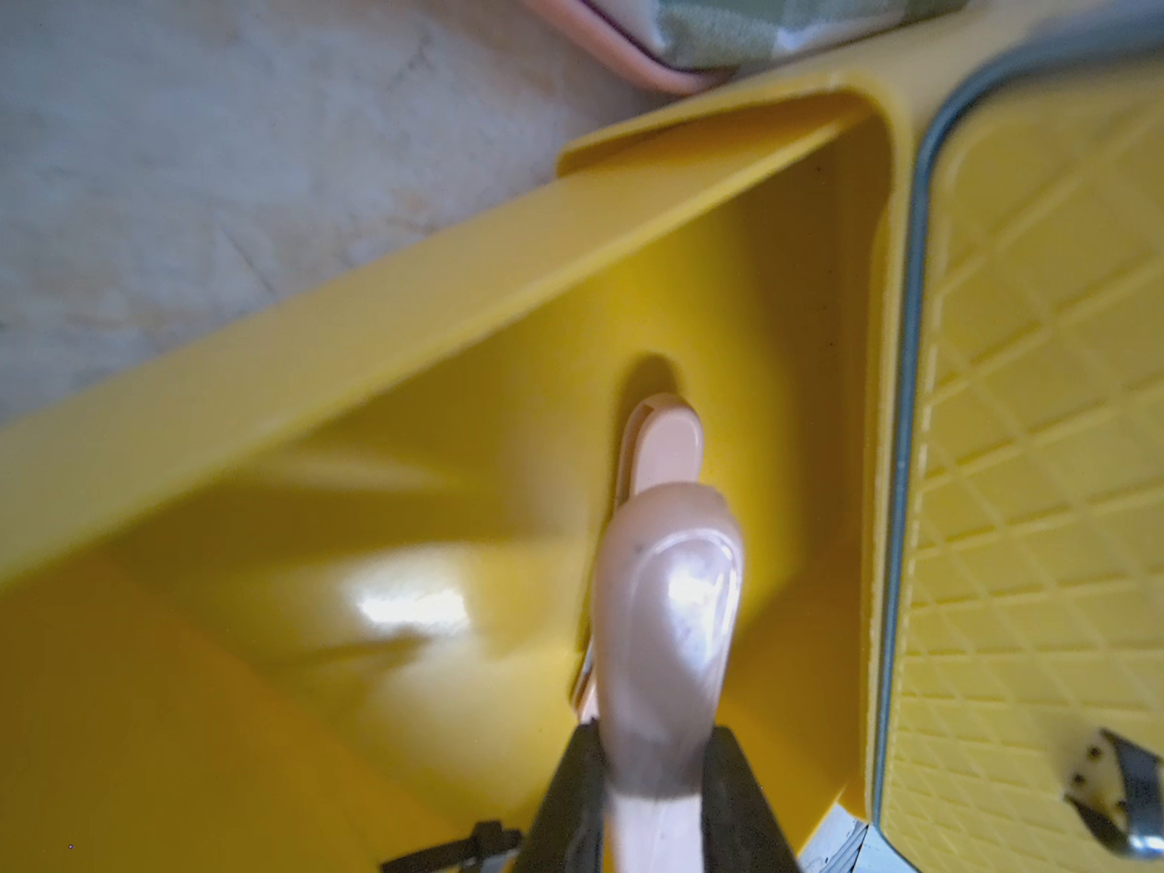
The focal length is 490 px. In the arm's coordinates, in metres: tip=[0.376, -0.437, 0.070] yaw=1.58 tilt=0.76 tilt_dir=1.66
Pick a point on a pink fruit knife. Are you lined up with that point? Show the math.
Pink fruit knife: at (668, 605)
Where the gripper would land if lowered vertically: (637, 737)
Offset right in the picture: about -0.001 m
Offset up in the picture: about 0.035 m
Picture right, in the arm's axes = (cos(yaw), sin(yaw)) = (cos(1.58), sin(1.58)) = (-0.009, 1.000)
Picture up, in the arm's axes = (-sin(yaw), cos(yaw)) = (-1.000, -0.009)
Move = offset right * picture right + offset up * picture up = -0.001 * (-0.009, 1.000) + 0.035 * (-1.000, -0.009) = (-0.035, -0.001) m
Goal = tip + move = (0.376, -0.437) + (-0.035, -0.001) = (0.341, -0.438) m
Length of the move = sqrt((-0.035)^2 + (-0.001)^2) = 0.035 m
Lined up (within 0.02 m)? 0.035 >= 0.02, so no
